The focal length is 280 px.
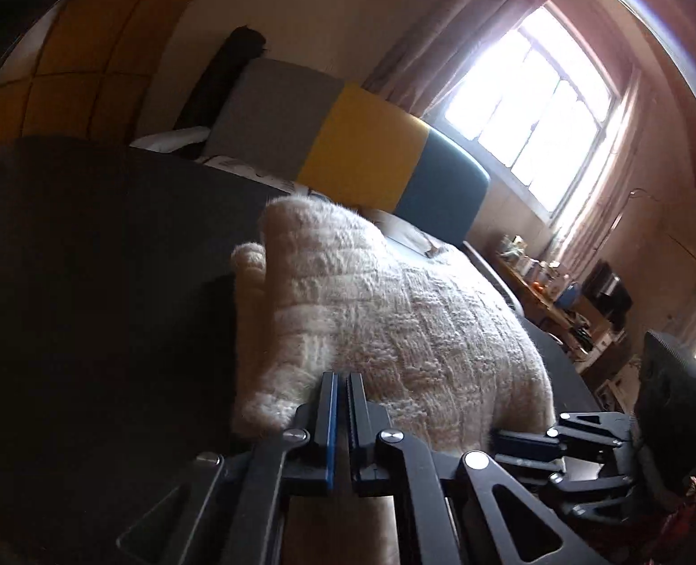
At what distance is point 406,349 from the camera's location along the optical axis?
139mm

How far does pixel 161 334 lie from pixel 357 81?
1299mm

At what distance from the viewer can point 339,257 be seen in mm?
161

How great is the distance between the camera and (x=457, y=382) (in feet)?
0.447

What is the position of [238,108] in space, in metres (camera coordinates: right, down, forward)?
(-0.385, -0.644, 0.805)

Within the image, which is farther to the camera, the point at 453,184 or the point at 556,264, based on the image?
the point at 556,264

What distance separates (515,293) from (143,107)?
2163 mm

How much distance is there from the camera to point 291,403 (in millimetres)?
101

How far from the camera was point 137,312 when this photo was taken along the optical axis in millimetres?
134

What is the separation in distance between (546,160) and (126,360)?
2.053m

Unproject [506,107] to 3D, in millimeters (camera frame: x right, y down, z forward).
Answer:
(915, -1038, 1175)

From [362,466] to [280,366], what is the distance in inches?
2.39

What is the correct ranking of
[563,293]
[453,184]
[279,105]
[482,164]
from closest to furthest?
[279,105] < [453,184] < [482,164] < [563,293]

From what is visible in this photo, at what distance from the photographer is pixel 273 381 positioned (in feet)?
0.354

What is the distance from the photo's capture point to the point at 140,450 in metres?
0.078

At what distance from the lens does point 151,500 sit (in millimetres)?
63

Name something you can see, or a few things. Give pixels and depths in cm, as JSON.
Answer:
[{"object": "cream knitted sweater", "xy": [389, 317], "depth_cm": 14.9}]

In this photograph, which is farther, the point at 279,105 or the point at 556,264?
the point at 556,264
